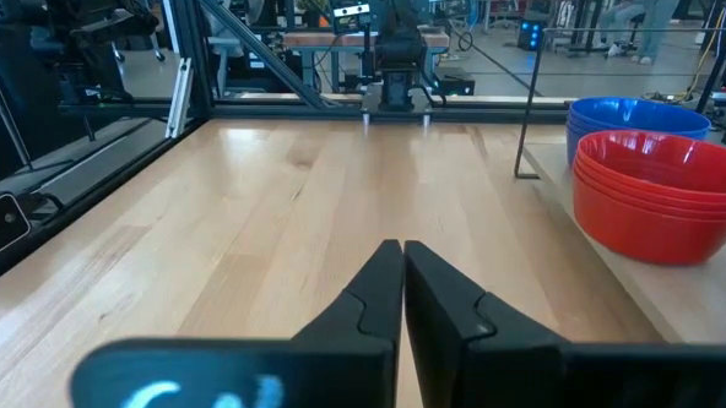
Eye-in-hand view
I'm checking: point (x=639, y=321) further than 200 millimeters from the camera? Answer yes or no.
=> Yes
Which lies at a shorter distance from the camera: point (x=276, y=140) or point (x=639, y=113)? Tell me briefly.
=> In the comparison between point (x=276, y=140) and point (x=639, y=113), the closer to the camera is point (x=639, y=113).
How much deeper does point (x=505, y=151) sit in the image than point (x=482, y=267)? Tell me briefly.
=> The difference in camera distance, point (x=505, y=151) minus point (x=482, y=267), is 262 millimeters.
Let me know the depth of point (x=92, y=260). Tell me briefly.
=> Seen from the camera, point (x=92, y=260) lies at a depth of 428 millimeters.
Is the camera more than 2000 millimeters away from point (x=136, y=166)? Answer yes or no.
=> No
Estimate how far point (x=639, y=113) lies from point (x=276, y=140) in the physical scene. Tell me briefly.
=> The Euclidean distance from point (x=276, y=140) to point (x=639, y=113) measures 562 millimeters.
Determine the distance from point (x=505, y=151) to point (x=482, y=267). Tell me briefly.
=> The distance separating point (x=505, y=151) and point (x=482, y=267) is roughly 324 millimeters.
